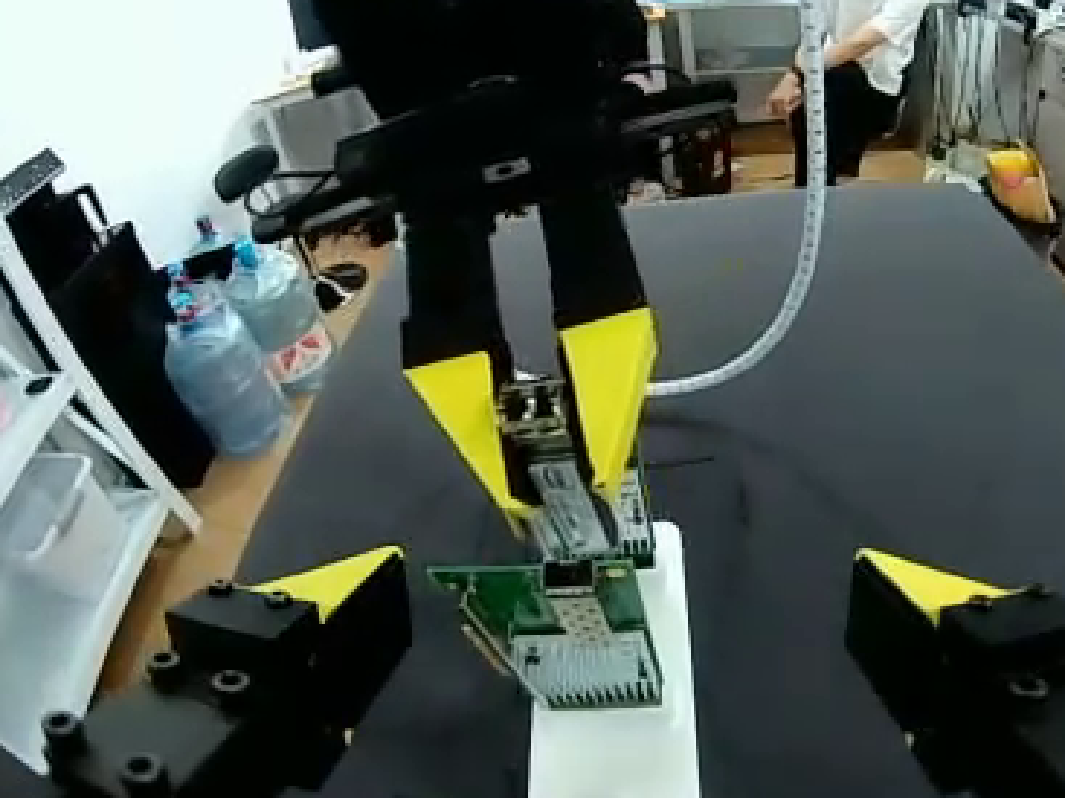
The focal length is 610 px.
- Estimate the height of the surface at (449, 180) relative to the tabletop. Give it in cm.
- Roughly 24.6 centimetres.
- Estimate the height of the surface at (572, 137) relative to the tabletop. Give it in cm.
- Roughly 25.3 centimetres.
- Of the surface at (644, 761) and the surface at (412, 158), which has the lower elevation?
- The surface at (644, 761).
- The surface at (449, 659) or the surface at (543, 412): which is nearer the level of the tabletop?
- The surface at (449, 659).
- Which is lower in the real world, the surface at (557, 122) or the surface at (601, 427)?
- The surface at (601, 427).
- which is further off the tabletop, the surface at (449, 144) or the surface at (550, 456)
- The surface at (449, 144).
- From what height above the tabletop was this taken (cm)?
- Roughly 30.7 centimetres.
